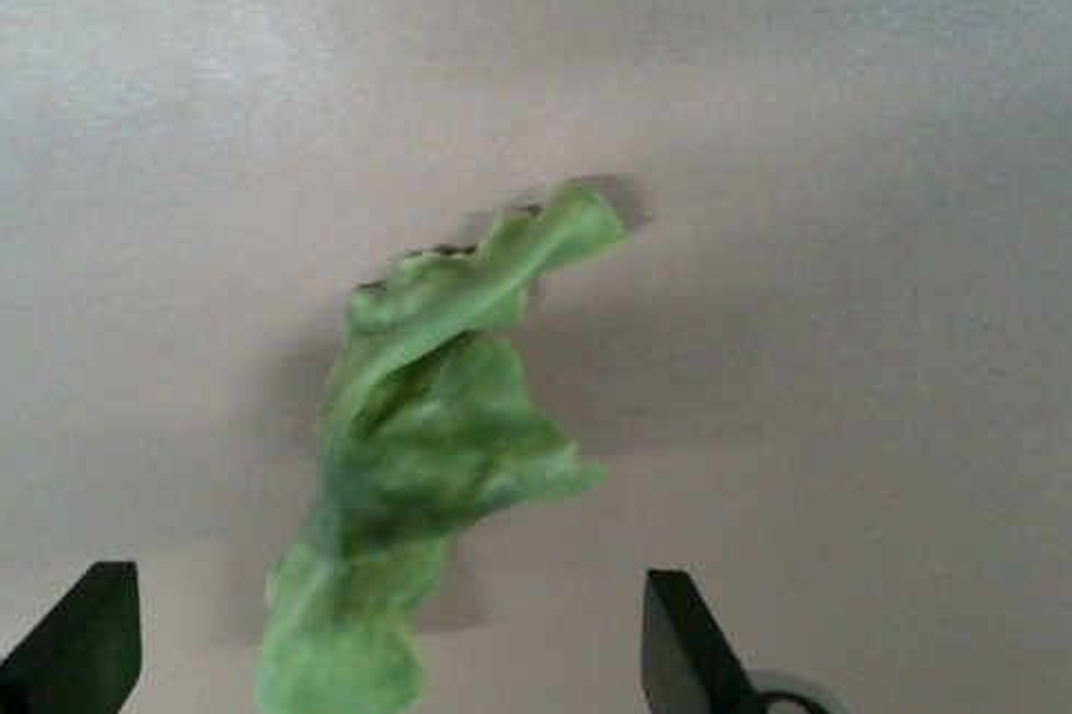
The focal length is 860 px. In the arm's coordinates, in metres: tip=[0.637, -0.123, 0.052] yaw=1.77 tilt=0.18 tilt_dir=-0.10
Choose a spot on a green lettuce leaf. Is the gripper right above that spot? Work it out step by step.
Green lettuce leaf: pixel (432, 438)
Going straight down, the gripper lands at: (404, 549)
Gap right in the image ≈ 0.006 m
Gap up in the image ≈ 0.023 m
Image right, in the arm's axes = (cos(yaw), sin(yaw)) = (cos(1.77), sin(1.77)) = (-0.198, 0.980)
Image up, in the arm's axes = (-sin(yaw), cos(yaw)) = (-0.980, -0.198)
Move = gap right × image right + gap up × image up = 0.006 × (-0.198, 0.980) + 0.023 × (-0.980, -0.198) = (-0.024, 0.001) m
New position = tip + move = (0.637, -0.123) + (-0.024, 0.001) = (0.613, -0.122) m
Length of the move = √((-0.024)² + 0.001²) = 0.024 m
Lined up (within 0.02 m)? 0.024 ≥ 0.02, so no
